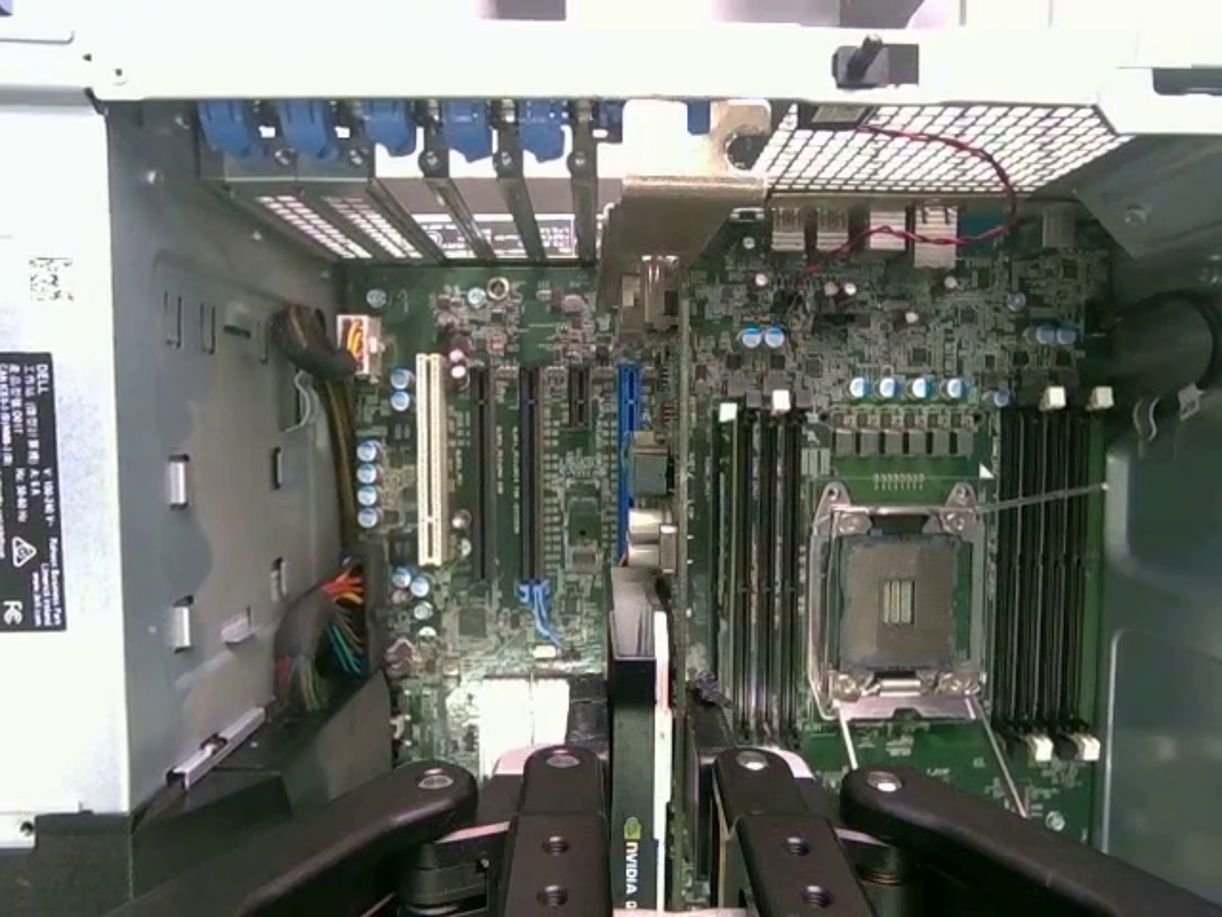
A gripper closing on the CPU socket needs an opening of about 77 mm.
